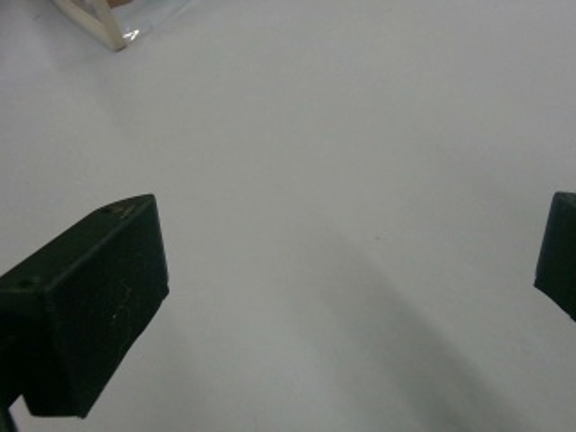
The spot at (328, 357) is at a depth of 14.9 cm.
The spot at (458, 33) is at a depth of 24.3 cm.
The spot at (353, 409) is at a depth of 13.7 cm.
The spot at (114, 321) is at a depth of 7.4 cm.
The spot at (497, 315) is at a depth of 14.3 cm.
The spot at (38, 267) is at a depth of 6.5 cm.
